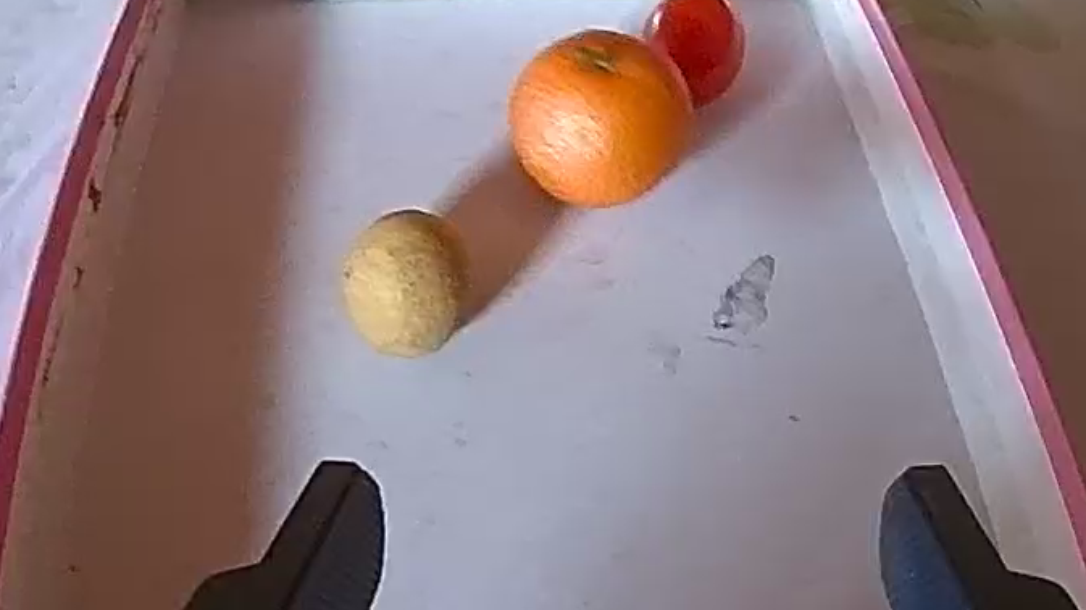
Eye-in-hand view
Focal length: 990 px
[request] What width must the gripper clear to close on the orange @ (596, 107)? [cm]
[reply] 3.8
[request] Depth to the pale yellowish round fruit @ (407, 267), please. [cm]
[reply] 18.2
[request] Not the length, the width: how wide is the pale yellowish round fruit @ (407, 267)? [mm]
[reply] 24
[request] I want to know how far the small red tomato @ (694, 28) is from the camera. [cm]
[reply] 23.9
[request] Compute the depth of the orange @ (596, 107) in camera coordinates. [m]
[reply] 0.202
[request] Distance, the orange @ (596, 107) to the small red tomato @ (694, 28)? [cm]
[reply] 4.9
